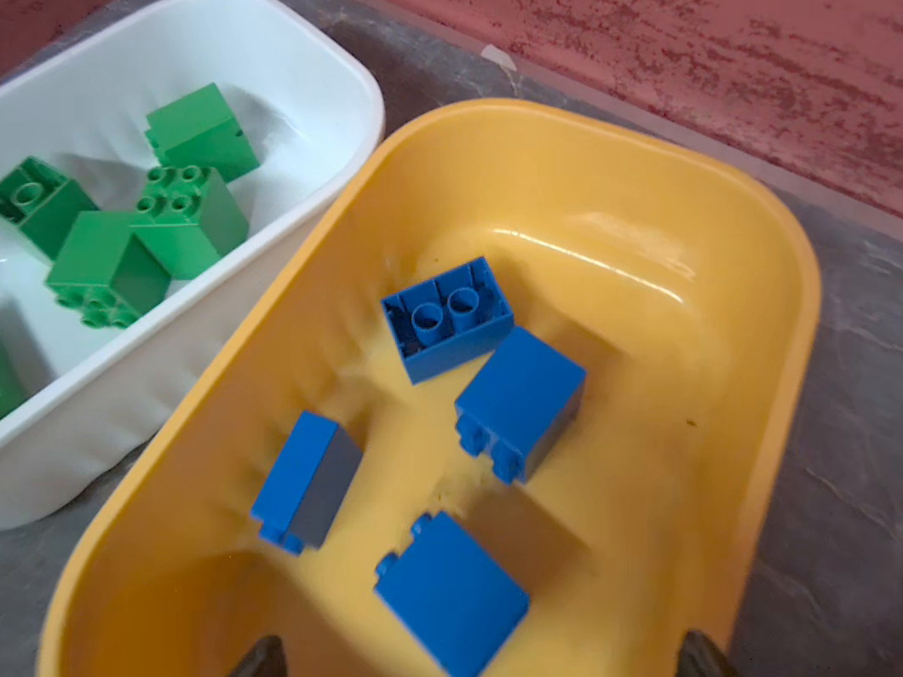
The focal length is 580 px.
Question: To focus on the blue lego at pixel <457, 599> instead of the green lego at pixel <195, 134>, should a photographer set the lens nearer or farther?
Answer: nearer

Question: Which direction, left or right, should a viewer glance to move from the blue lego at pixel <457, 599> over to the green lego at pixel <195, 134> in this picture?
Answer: left

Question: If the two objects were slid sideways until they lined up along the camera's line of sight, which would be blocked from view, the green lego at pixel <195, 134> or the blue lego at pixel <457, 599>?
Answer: the green lego

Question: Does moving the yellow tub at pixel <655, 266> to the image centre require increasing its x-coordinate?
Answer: no

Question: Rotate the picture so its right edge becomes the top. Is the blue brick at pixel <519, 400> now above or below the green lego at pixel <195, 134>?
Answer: above

